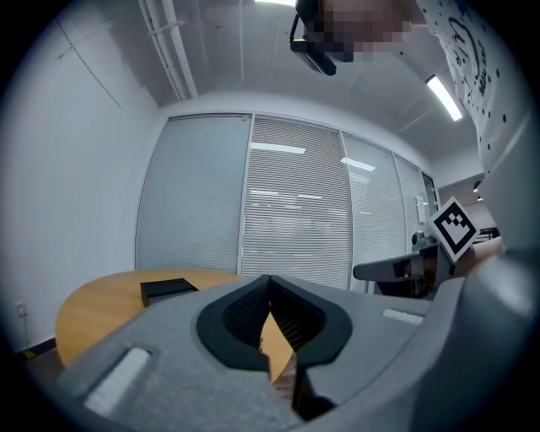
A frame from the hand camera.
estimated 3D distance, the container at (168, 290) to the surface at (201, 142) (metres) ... 1.36
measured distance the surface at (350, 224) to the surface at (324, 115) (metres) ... 1.52
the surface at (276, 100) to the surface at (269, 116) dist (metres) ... 0.38
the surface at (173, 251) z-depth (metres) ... 0.97
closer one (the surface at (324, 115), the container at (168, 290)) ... container at (168, 290)
